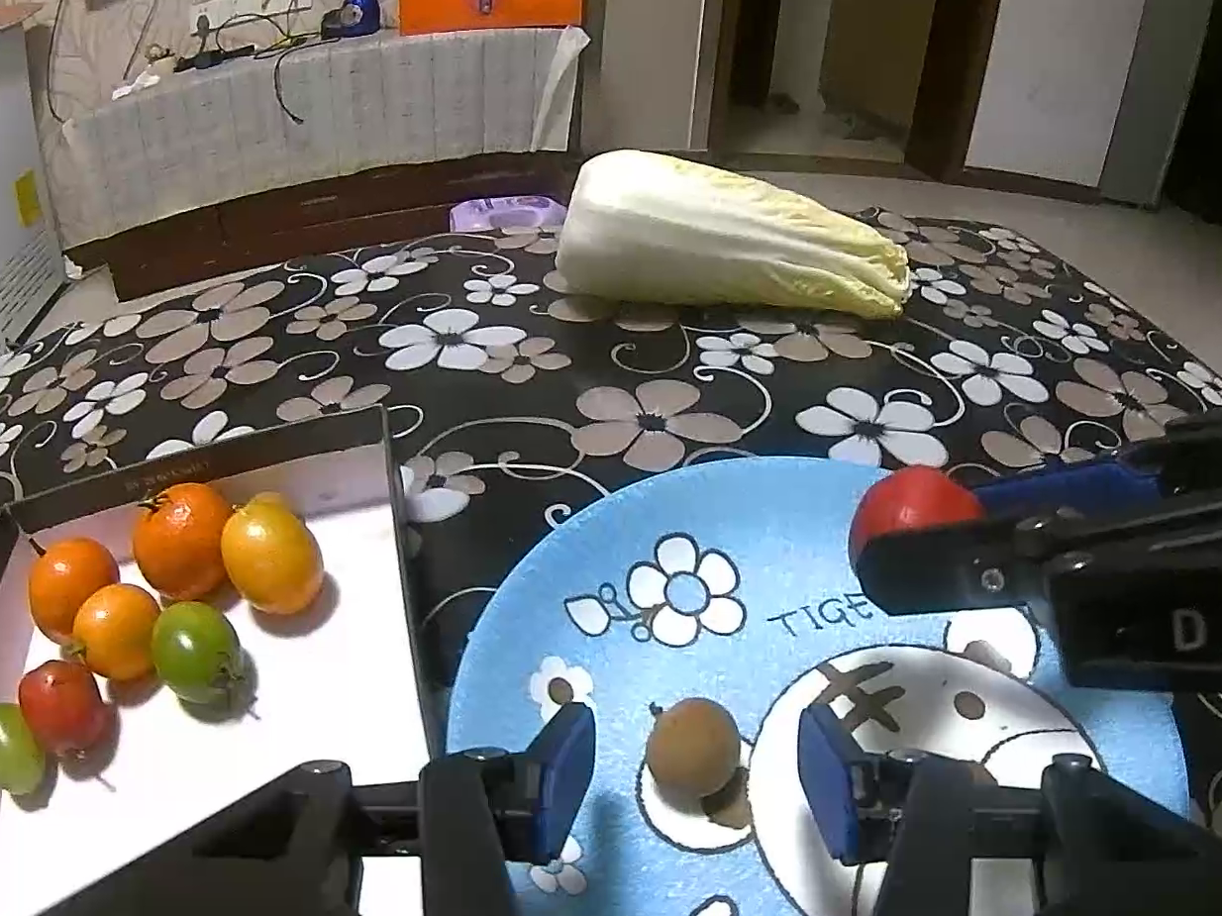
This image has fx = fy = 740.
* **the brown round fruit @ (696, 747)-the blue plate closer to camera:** brown round fruit
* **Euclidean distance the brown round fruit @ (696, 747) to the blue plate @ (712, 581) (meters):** 0.08
